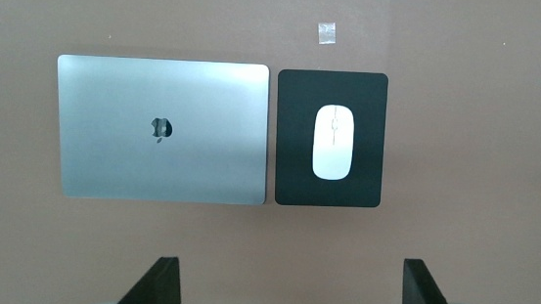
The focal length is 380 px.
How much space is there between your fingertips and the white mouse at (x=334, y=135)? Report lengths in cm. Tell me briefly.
Distance from the claw tips to the white mouse at (x=334, y=135) is estimated at 41.0 cm.
